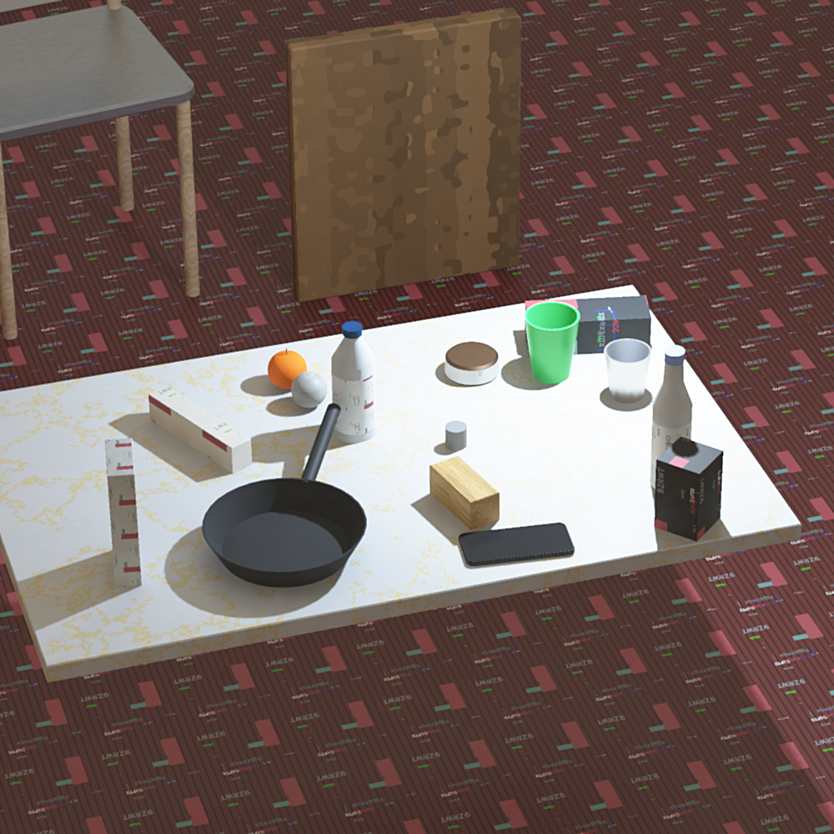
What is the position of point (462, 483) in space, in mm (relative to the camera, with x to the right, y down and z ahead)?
(67, 98, 5006)

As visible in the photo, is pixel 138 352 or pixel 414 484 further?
pixel 138 352

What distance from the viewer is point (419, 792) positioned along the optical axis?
5.432m

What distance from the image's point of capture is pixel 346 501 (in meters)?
4.993

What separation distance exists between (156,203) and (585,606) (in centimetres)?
164.6

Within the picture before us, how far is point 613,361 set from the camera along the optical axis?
5232 mm

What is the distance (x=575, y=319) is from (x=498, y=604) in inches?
29.00

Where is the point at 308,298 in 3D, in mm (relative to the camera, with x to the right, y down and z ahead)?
(-213, -233, 6704)

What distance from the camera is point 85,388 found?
5.328 m

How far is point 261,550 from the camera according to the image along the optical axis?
4.948 metres

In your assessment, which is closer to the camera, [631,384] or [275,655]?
[631,384]

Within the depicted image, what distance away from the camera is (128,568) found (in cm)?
486.5

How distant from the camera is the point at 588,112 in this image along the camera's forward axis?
7364mm

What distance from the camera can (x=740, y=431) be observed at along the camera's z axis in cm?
630.3

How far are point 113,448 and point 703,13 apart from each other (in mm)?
3265

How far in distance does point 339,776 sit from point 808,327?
163.0 cm

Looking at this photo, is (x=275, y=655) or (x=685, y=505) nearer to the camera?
(x=685, y=505)

